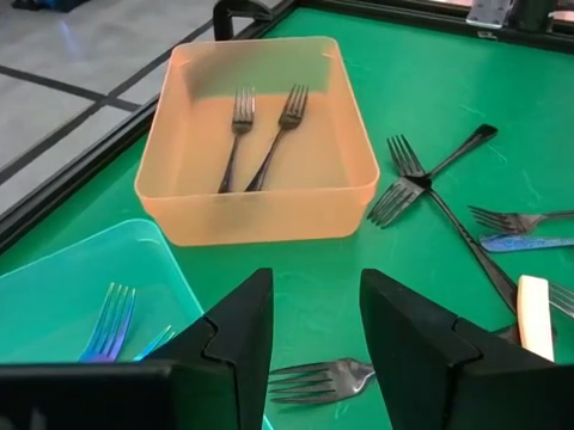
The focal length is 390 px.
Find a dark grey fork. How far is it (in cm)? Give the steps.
Position in the image: (319, 381)
Edge pixels: (318, 362), (324, 403)
Size in the image = sqrt((324 - 318)**2 + (403 - 362)**2) = 41 px
Real size ~ 2.6 cm
Depth = focal length * real size / size in the image = 390 * 2.6 / 41 = 24.7 cm
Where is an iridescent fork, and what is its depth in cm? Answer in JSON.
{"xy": [108, 325], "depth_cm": 27.7}
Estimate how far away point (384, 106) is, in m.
0.47
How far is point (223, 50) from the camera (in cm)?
43.5
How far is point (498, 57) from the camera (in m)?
0.54
